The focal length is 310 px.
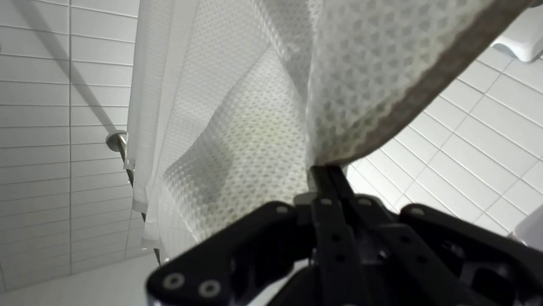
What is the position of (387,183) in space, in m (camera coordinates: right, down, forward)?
(0.462, 0.122, 1.244)

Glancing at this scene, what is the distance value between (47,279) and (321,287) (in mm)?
1624

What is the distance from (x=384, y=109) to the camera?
15.1 cm

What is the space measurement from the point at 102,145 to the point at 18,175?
0.25m

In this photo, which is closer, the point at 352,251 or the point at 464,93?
the point at 352,251

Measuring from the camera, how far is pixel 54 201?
42.72 inches

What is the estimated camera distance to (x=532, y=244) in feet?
0.53

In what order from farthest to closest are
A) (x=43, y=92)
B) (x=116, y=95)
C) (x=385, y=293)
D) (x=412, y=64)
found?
1. (x=116, y=95)
2. (x=43, y=92)
3. (x=412, y=64)
4. (x=385, y=293)

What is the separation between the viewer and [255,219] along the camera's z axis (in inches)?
4.40

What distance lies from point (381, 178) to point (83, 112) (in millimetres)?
1092

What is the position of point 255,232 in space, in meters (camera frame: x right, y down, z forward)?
(-0.005, 0.026, 0.104)

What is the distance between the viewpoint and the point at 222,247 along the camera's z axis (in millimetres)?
96

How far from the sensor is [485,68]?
0.94 meters

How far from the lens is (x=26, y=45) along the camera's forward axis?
78.0 cm

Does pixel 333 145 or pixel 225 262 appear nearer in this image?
pixel 225 262

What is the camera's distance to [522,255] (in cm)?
9.6

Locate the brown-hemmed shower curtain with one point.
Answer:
(262, 140)

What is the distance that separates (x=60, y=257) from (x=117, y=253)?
221 mm

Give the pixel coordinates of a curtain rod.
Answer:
[123, 148]
